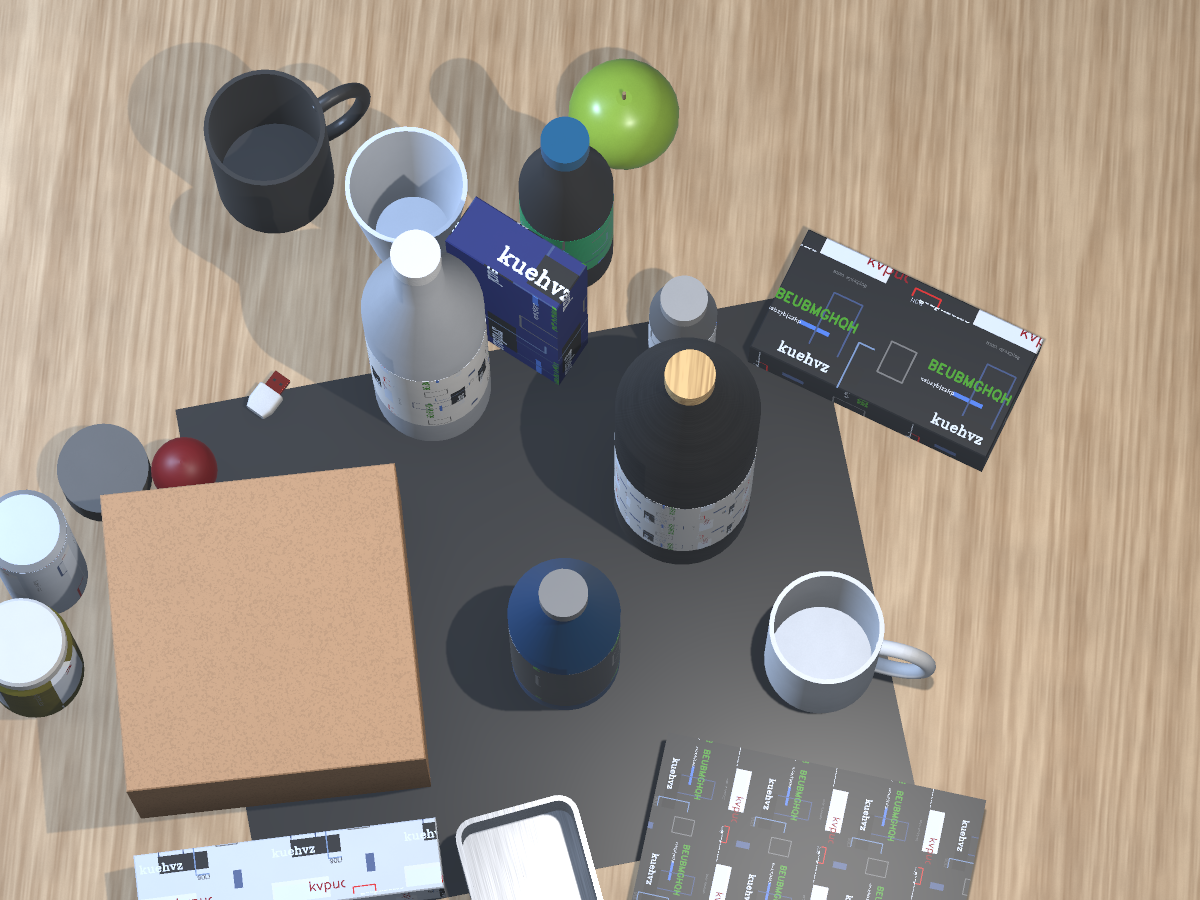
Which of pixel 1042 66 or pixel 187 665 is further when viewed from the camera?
pixel 1042 66

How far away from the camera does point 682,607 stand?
3089 mm

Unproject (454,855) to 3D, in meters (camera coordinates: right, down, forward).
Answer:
(-0.093, 0.258, 3.050)

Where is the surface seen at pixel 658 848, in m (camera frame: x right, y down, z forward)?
(0.037, 0.252, 3.024)

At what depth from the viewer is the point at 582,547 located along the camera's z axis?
309.9 centimetres

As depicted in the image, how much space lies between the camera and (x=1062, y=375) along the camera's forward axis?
10.260 ft

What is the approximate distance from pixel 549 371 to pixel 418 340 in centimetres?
20.6

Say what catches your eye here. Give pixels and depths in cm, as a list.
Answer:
- ball (183, 464): 306.8 cm
- bottle (570, 195): 297.7 cm

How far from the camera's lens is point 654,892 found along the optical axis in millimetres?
3018

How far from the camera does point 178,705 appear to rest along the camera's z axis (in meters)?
2.973

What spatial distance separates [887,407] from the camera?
3.081 metres

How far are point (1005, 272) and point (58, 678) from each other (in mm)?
674

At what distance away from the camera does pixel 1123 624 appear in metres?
3.087

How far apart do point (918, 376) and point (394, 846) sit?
45.3 cm

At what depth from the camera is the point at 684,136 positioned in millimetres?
3167

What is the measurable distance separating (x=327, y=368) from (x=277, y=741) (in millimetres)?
285
